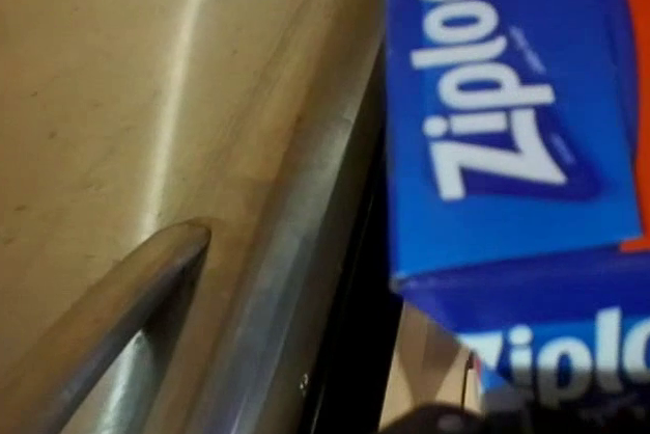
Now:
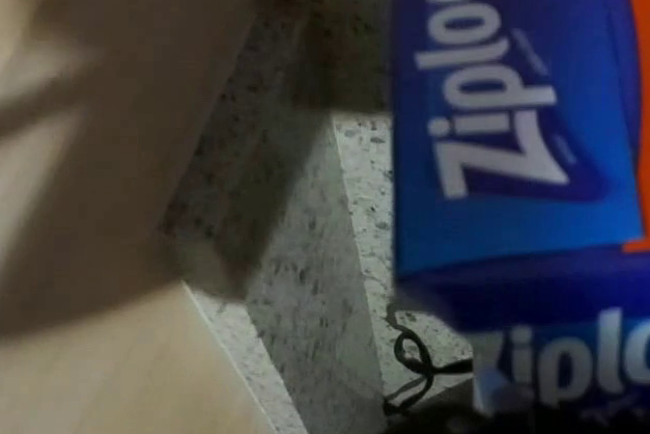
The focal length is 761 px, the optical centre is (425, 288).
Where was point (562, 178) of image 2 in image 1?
moved
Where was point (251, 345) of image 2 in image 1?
out of view
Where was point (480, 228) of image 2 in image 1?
moved
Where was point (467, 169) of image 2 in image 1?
moved
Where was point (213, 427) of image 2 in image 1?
out of view
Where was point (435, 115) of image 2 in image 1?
moved
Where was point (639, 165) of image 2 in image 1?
moved
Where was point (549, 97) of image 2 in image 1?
moved
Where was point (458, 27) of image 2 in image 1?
moved
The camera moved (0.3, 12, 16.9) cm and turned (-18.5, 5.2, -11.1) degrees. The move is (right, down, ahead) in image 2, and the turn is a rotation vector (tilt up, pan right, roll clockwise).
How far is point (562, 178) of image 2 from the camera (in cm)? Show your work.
Match in image 1: it moved, so can't triangulate
Depth by eye ≈ 9.7 cm
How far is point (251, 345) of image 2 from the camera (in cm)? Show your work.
Match in image 1: out of view, so can't triangulate
Depth by eye ≈ 29.2 cm
